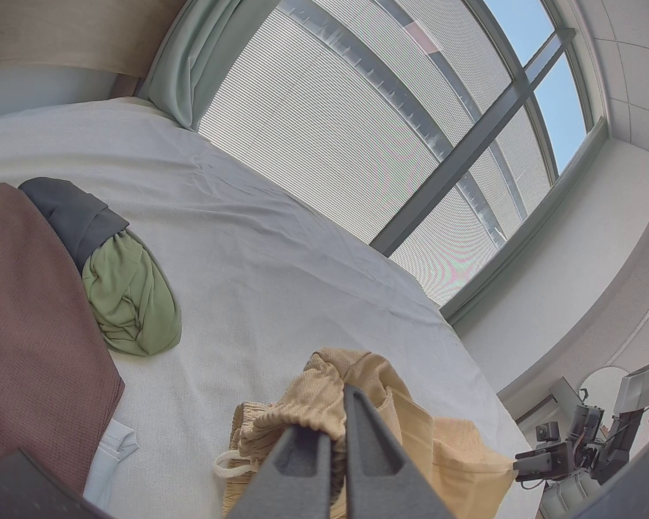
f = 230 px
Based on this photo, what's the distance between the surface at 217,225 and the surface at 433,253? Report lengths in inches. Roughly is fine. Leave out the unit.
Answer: 60
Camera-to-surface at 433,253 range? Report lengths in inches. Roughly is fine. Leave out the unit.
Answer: 63
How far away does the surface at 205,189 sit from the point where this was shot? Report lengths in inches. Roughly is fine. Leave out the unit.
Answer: 21
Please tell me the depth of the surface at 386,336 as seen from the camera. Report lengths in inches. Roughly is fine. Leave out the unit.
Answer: 22
